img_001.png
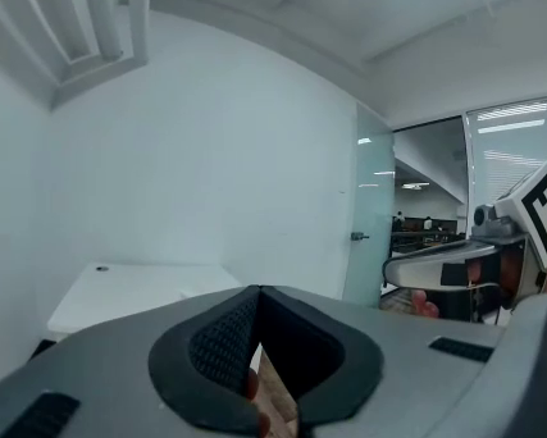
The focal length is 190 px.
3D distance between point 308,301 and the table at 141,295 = 2.8 feet
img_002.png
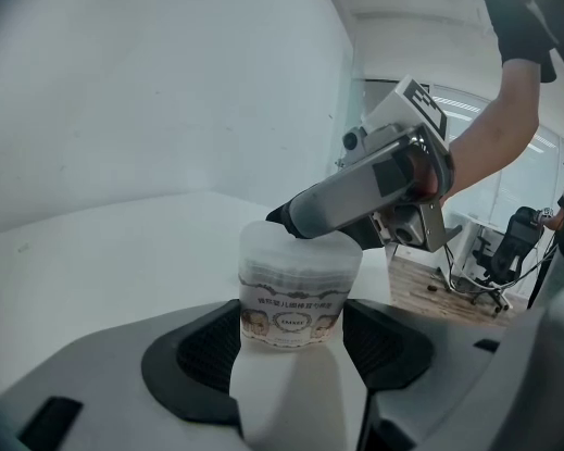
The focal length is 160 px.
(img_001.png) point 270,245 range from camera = 4.7 feet
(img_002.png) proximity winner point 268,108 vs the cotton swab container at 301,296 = The cotton swab container at 301,296
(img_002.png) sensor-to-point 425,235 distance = 0.4 feet
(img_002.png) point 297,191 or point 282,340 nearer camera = Point 282,340
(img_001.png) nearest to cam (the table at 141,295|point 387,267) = Point 387,267
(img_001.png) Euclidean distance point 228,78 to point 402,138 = 9.5 feet
